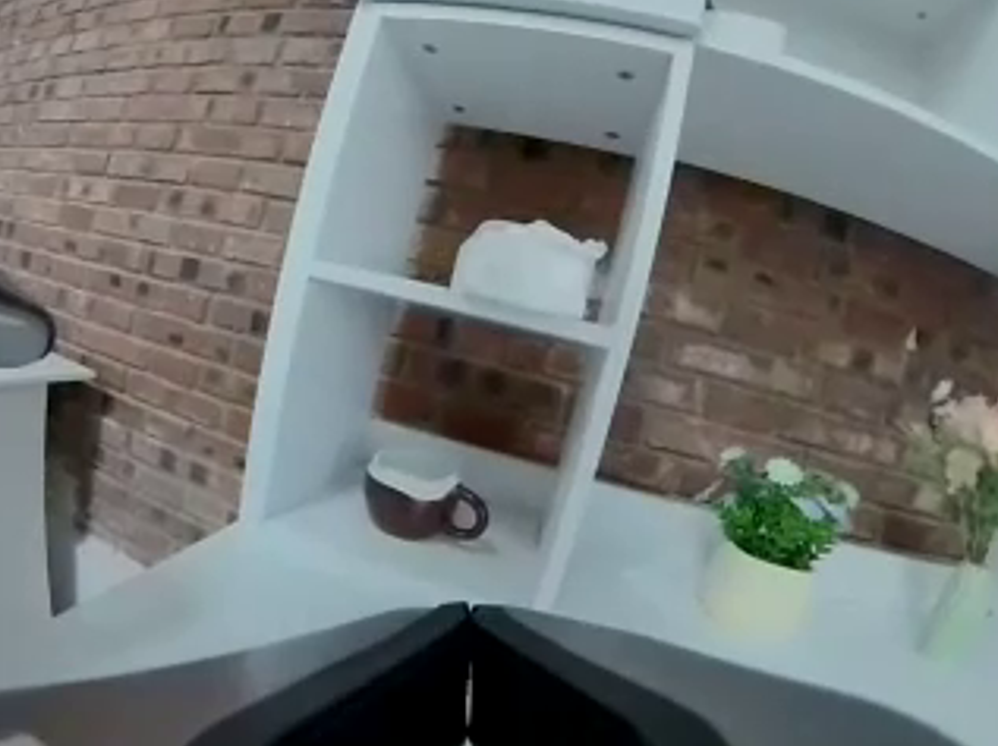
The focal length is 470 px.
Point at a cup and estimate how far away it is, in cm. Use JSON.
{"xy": [417, 498], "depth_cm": 43.3}
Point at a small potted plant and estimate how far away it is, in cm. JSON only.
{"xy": [782, 514], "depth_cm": 42.8}
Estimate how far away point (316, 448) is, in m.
0.483
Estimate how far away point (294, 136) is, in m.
0.705
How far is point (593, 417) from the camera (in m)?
0.351
